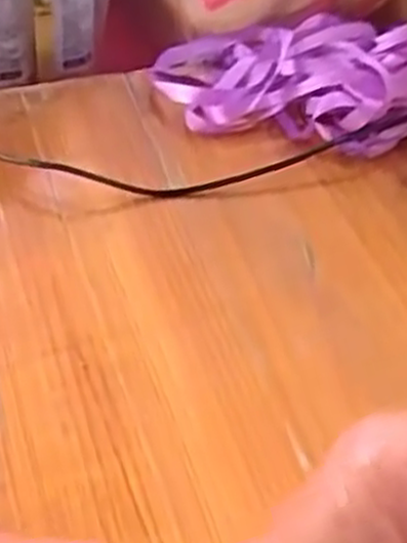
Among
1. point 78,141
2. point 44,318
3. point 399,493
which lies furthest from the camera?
point 78,141

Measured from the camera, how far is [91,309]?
14.89 inches

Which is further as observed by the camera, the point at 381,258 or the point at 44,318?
the point at 381,258

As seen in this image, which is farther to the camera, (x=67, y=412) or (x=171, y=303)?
(x=171, y=303)

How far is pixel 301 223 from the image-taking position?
42.9 cm

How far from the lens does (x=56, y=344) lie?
0.365 meters

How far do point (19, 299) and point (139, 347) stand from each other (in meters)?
0.064

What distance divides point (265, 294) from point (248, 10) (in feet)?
0.809

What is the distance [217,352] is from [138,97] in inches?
8.02

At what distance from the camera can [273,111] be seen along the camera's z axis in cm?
49.3

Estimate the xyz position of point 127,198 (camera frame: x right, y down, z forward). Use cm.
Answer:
(-4.1, -3.9, 43.4)

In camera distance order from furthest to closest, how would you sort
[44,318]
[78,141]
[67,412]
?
[78,141] → [44,318] → [67,412]

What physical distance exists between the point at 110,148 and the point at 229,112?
7.6 centimetres

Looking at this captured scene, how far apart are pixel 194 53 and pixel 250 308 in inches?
8.56

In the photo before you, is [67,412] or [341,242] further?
[341,242]

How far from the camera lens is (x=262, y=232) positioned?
421 mm

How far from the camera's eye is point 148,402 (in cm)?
34.6

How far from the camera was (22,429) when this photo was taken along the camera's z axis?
0.336 metres

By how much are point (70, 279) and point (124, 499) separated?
0.389ft

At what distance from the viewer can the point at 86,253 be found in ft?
1.338

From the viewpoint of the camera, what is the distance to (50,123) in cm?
48.6

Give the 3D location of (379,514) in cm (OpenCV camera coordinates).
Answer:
(4.4, 6.1, 20.2)

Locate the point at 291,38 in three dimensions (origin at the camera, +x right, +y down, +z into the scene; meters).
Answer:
(0.055, -0.145, 0.502)
